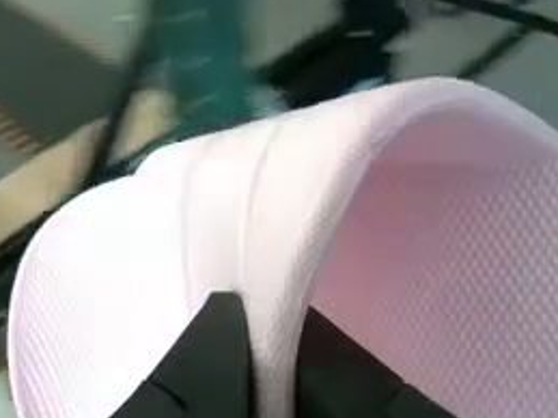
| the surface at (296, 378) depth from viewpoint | 0.08 m |
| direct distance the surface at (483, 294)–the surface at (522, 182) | 0.03 m |
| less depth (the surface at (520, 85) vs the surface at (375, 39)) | The surface at (375, 39) |
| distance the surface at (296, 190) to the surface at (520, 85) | 2.13 m |
